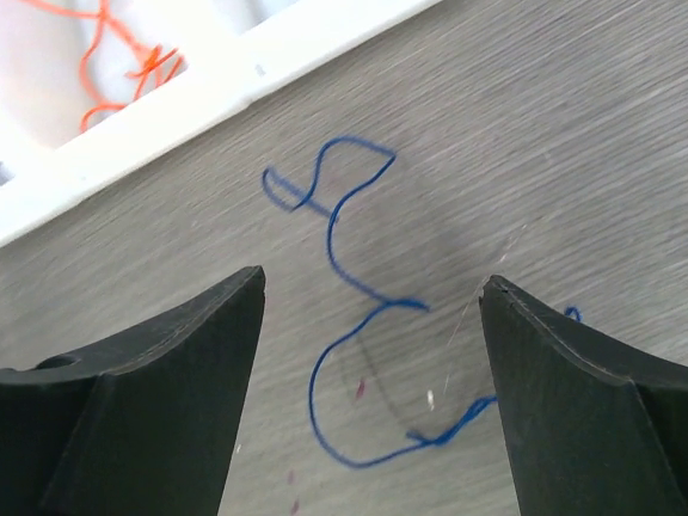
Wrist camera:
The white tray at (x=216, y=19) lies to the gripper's left.
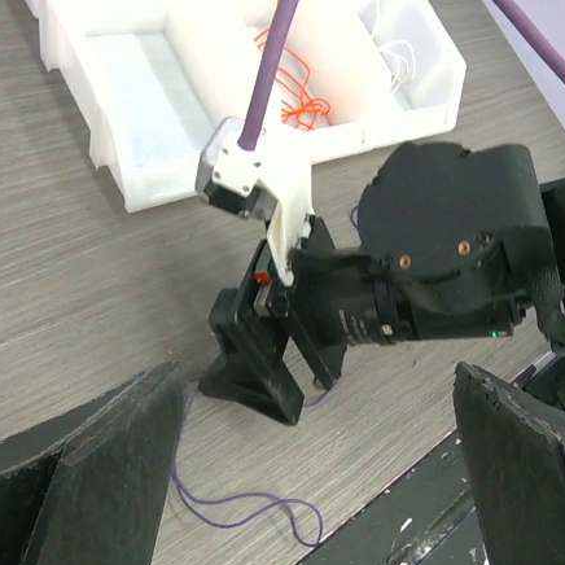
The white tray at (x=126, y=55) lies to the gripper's left.
